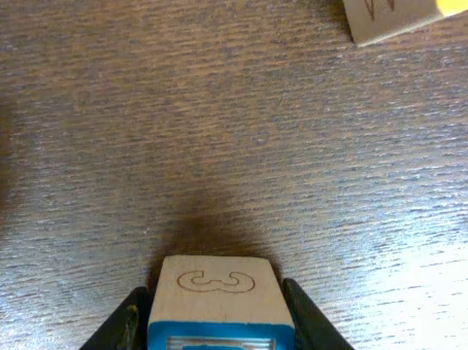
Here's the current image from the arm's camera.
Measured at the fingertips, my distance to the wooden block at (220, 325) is 2.5 cm.
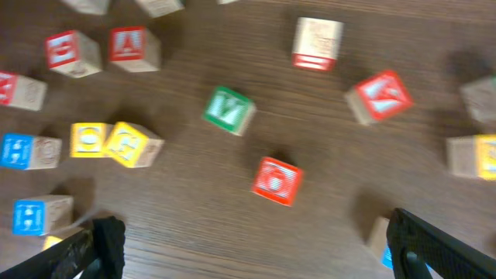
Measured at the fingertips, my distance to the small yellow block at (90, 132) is 19.1 cm.
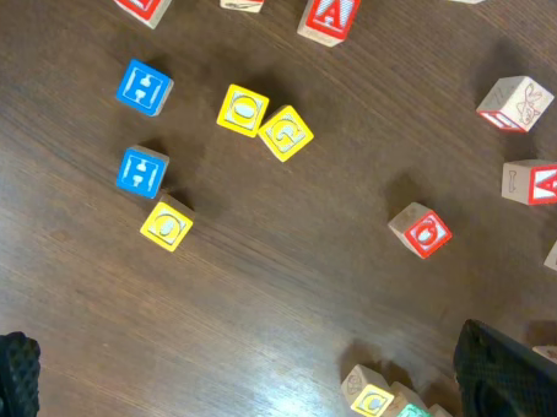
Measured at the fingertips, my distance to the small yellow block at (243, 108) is 22.0 cm.
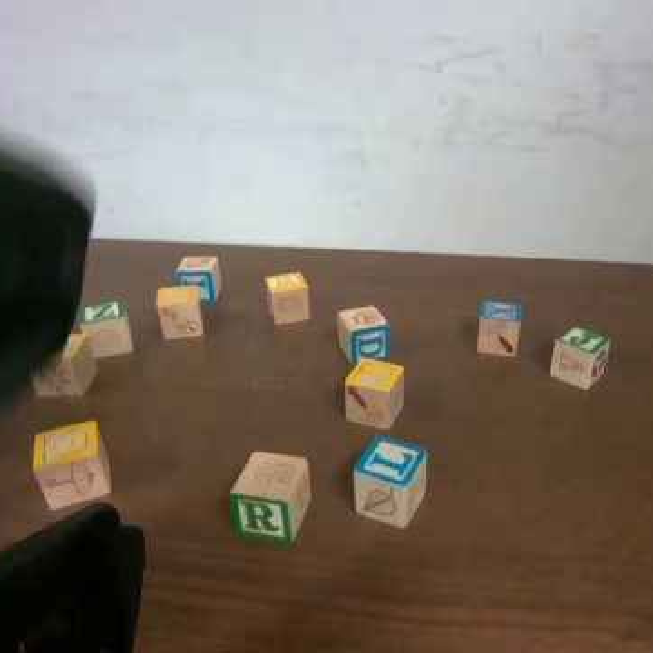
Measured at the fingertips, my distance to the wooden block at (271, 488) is 21.1 cm.
